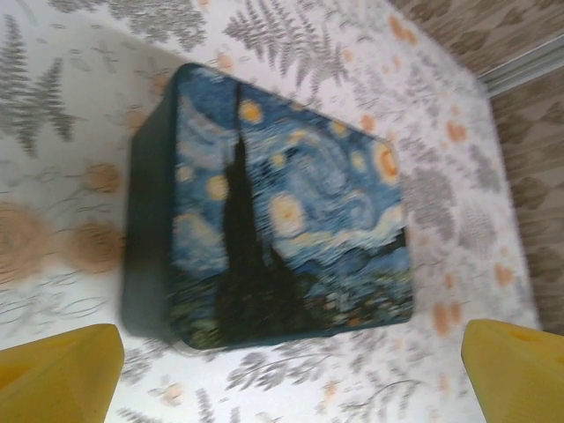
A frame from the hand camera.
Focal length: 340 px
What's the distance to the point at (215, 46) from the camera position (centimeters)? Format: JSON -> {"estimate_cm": 26.7}
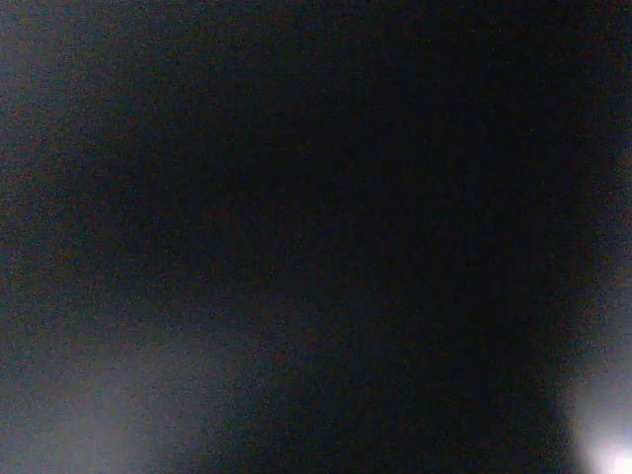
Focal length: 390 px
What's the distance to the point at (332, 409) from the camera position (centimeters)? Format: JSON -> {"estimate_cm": 2.1}
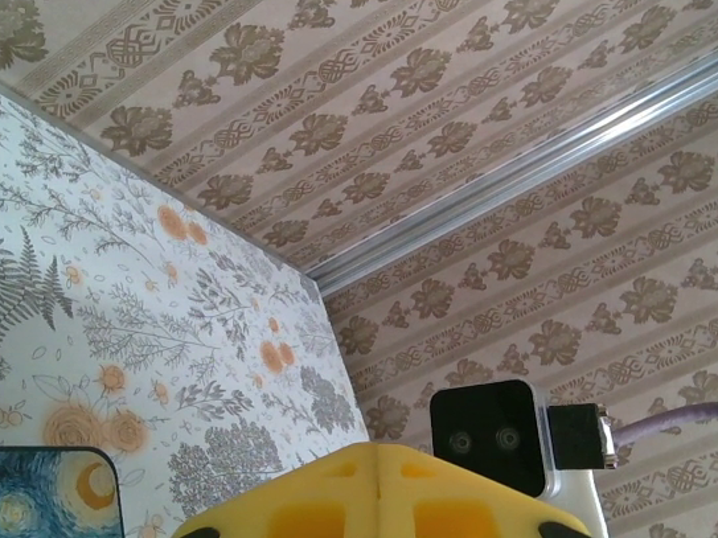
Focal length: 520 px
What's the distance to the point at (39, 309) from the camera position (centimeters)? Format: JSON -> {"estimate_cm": 33.4}
